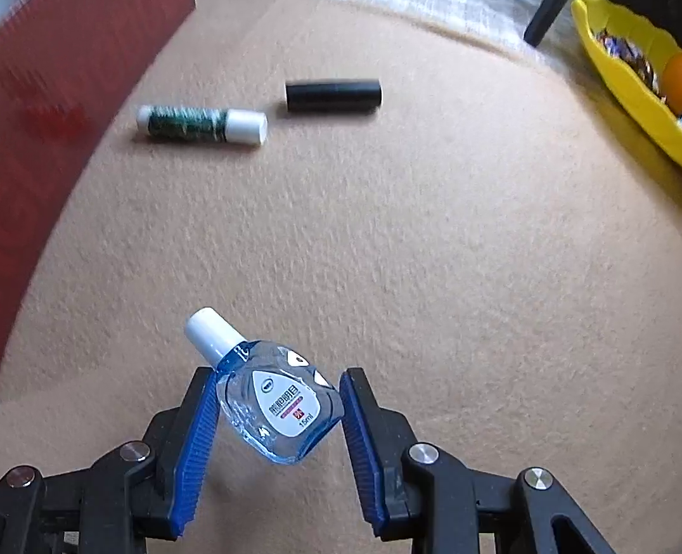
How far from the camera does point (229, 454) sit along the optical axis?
140mm

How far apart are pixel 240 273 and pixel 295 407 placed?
3.03 inches

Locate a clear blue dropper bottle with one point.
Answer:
(273, 407)

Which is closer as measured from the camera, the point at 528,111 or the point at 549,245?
the point at 549,245

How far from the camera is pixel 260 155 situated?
190 mm

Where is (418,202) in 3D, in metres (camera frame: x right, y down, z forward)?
(0.039, -0.036, 0.189)

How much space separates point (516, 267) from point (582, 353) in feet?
0.189

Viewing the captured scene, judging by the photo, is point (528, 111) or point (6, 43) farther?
point (528, 111)

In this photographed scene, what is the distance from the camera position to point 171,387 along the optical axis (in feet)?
0.480

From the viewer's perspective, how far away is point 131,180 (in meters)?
0.178

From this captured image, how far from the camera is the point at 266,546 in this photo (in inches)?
5.04

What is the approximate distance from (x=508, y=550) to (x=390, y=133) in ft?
0.637

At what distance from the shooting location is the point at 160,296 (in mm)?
159

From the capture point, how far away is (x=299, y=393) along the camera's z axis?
0.359 feet

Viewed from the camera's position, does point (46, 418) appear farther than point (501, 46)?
No

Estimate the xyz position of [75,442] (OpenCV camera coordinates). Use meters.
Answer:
(-0.113, 0.074, 0.131)

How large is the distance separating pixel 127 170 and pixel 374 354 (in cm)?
15.5

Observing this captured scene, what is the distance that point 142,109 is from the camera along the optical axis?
17.8cm
